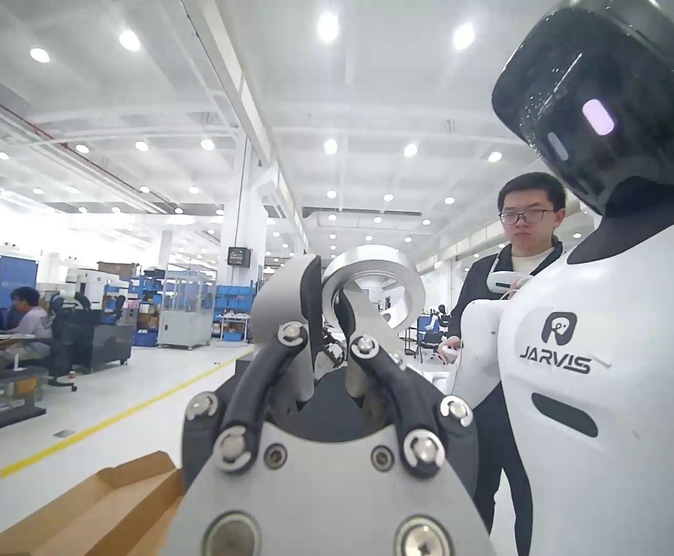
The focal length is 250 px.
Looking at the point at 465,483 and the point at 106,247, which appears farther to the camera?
the point at 106,247

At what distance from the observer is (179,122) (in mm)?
4886

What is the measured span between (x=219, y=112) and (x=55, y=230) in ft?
20.08

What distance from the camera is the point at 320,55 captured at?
378.1 centimetres

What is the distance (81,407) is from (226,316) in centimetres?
431.1

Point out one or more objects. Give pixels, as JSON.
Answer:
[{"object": "big metal ring", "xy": [379, 257]}]

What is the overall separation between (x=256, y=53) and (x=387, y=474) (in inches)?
211.16

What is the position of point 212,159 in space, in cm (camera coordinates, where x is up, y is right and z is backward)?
(294.1, -279.1, -596.1)

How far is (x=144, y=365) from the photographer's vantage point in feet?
13.48

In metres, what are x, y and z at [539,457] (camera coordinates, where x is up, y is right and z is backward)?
(-0.178, 0.213, -0.233)

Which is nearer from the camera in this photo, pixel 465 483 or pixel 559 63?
pixel 465 483

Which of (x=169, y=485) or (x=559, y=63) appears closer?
(x=559, y=63)

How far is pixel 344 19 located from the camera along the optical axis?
3272mm

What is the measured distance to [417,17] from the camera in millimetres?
3144

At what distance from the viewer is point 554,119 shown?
25.7cm

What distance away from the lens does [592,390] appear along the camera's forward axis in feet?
0.56

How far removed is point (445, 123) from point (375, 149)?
4.858ft

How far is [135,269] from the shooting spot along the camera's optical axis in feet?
22.68
